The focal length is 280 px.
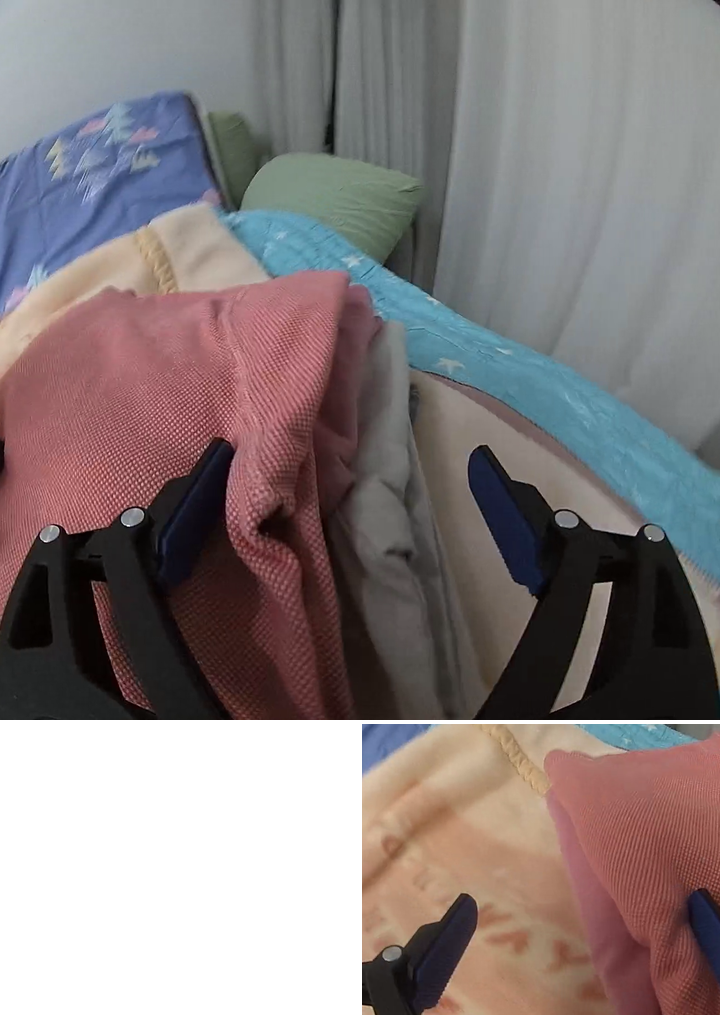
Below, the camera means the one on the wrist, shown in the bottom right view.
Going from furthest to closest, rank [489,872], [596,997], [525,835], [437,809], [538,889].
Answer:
1. [437,809]
2. [525,835]
3. [489,872]
4. [538,889]
5. [596,997]

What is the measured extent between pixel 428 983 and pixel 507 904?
0.456ft

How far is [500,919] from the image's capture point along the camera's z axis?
201 mm

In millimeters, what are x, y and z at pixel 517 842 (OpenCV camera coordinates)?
(-25, -28, 301)

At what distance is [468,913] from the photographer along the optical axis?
0.355 ft

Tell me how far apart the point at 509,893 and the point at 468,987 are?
0.300ft

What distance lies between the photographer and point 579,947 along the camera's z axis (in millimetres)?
162

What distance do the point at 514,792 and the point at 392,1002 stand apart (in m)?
0.34

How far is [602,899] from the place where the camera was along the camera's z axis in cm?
12.6

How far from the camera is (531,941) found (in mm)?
174

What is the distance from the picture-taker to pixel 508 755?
1.254 feet

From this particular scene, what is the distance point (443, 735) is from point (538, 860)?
26.3cm

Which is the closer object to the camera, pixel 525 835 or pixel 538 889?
pixel 538 889

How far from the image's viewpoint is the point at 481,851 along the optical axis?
306mm

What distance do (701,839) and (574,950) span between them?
0.306 feet

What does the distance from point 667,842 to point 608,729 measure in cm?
39.9

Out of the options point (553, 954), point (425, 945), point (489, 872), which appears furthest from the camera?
point (489, 872)

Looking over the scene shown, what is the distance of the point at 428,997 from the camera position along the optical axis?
75mm

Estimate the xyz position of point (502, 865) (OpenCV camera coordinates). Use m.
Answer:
(-0.036, -0.003, 0.269)

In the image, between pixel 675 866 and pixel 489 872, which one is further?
pixel 489 872

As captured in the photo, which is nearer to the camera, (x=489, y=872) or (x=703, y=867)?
(x=703, y=867)

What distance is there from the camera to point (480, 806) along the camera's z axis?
360mm

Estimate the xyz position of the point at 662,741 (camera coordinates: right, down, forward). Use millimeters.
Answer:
(209, -218, 416)
